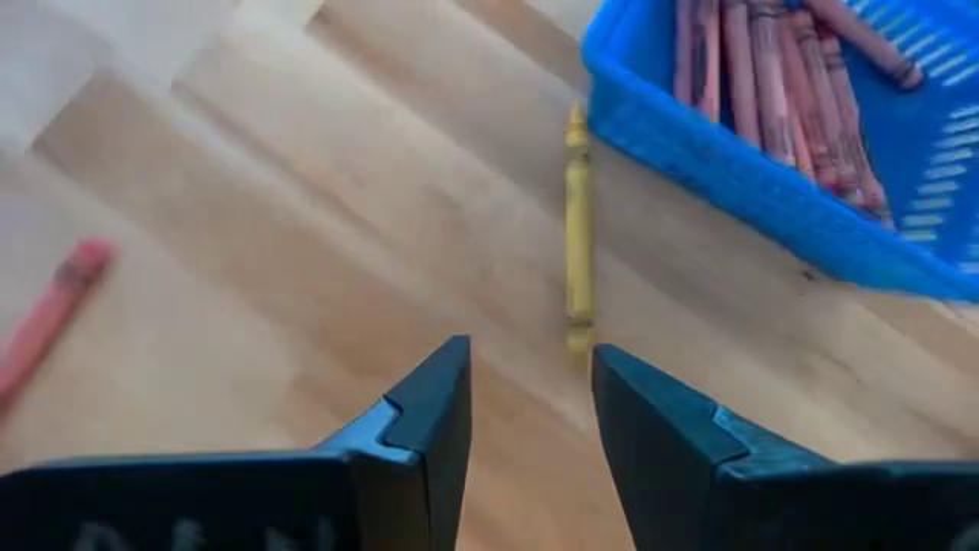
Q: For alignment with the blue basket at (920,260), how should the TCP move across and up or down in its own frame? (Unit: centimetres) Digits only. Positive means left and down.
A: [-11.1, -0.9]
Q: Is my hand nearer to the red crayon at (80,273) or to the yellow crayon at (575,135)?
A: yellow crayon
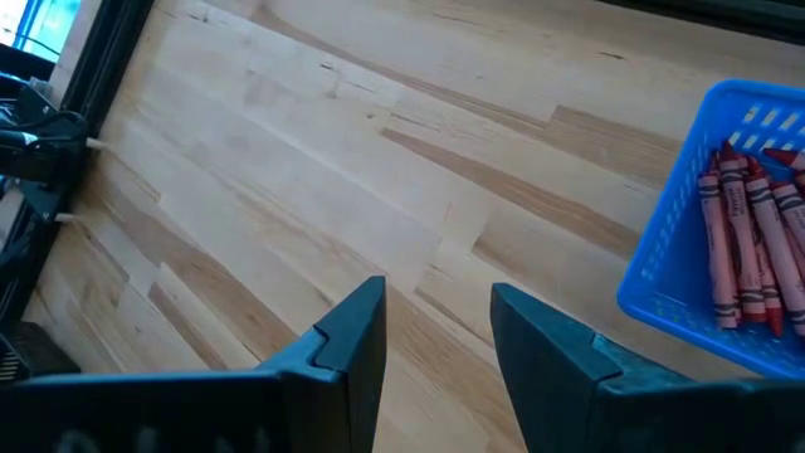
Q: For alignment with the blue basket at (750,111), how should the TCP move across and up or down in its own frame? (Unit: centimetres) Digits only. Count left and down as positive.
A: [-14.5, -4.0]
